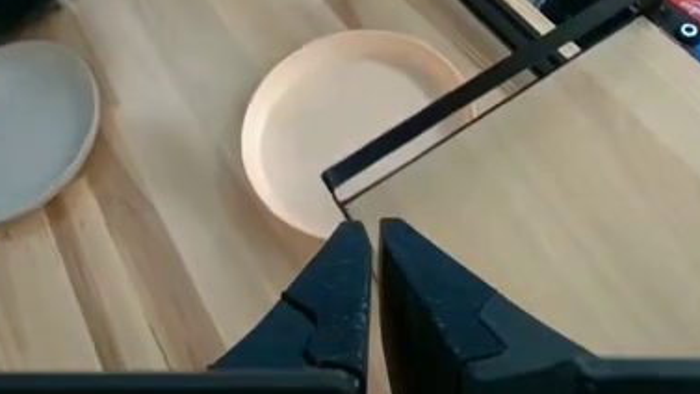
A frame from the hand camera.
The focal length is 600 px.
Of point x=392, y=328 and point x=624, y=106, the camera is farther from point x=624, y=106.
Point x=41, y=288 has a depth from the camera of 48 cm.
Point x=595, y=45 lies at roughly 33 cm from the camera.
Seen from the camera, point x=25, y=75 lies at a depth of 57 cm.
The estimated depth of point x=28, y=168 from the camera is 53 cm.
The picture puts point x=665, y=142 at a depth of 31 cm.
Point x=665, y=142 lies at a distance from point x=624, y=106 of about 3 cm.
